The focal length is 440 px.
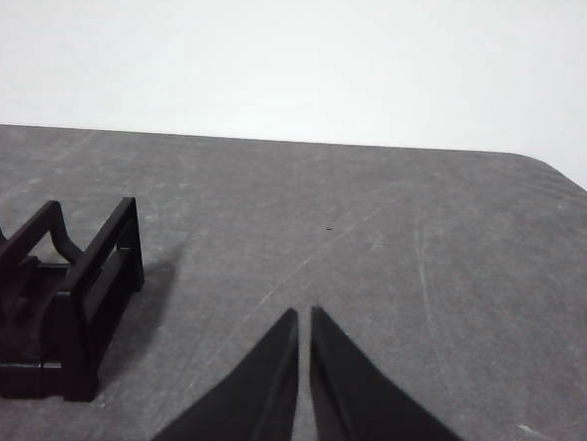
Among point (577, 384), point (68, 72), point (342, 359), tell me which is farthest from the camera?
point (68, 72)

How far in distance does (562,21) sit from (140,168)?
64.8 centimetres

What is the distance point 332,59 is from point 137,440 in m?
0.588

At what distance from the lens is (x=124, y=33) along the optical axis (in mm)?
664

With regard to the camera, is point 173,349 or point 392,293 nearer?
point 173,349

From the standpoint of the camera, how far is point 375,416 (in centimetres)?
7.2

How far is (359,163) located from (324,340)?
0.590m

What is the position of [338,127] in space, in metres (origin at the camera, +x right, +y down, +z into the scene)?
(0.073, -0.153, 0.731)

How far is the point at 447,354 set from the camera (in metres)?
0.322

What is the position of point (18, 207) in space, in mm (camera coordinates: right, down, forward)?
(-288, -14, 476)

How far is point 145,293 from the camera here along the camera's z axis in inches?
14.26

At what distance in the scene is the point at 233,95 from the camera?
707 millimetres

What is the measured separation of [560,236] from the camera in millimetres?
500

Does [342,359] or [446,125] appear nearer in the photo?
[342,359]

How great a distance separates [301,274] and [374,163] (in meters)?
0.328

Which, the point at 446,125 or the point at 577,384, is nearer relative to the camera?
the point at 577,384

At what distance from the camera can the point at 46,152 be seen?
2.029 feet

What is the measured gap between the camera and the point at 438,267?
0.425 meters

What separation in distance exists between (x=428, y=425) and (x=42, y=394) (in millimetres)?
269

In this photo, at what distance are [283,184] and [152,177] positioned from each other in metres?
0.165

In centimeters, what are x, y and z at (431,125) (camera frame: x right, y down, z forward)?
(22.6, -15.7, 73.0)

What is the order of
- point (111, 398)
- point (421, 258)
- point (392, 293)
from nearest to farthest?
1. point (111, 398)
2. point (392, 293)
3. point (421, 258)

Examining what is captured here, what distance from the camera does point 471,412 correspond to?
279 millimetres
